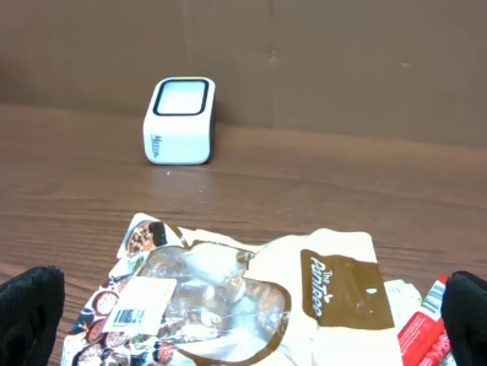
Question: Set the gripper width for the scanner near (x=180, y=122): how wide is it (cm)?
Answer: Roughly 9.4 centimeters

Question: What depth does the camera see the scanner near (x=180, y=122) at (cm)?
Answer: Roughly 52.6 centimeters

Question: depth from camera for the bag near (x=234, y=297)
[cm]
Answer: Roughly 30.2 centimeters

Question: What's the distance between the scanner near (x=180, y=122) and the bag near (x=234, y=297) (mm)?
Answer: Roughly 279 millimeters

